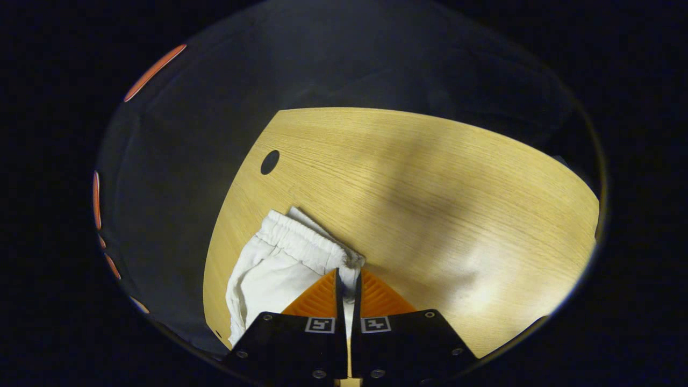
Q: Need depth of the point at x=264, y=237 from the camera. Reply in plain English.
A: The camera sees the point at x=264, y=237 at a depth of 21.1cm.
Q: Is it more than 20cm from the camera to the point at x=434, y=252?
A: No
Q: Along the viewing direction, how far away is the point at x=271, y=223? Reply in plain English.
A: The point at x=271, y=223 appears at a camera distance of 21.0cm.
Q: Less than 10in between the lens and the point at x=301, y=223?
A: Yes
